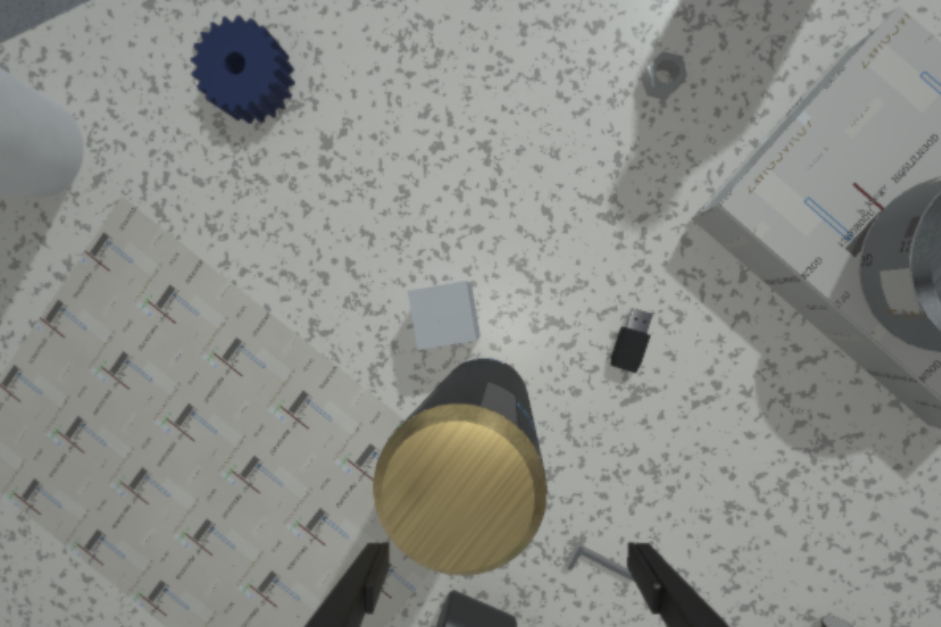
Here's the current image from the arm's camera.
depth of the book (centimeters) ... 20.9
the sheet of paper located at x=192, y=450 distance from viewpoint (centimeters) ... 26.9
sideways alignment to the nut (centimeters; use signs: + is right) ... +9.7
jaw tips to the can located at x=935, y=264 forward along the tool axis (centimeters) ... 7.4
gripper approach distance the can located at x=464, y=473 (centimeters) ... 1.7
distance from fingertips to the hex key (centimeters) ... 17.7
remaining stroke from the fingertips to the nut (centimeters) ... 14.4
the plug located at x=632, y=342 lateral side vs the fingertips ... right
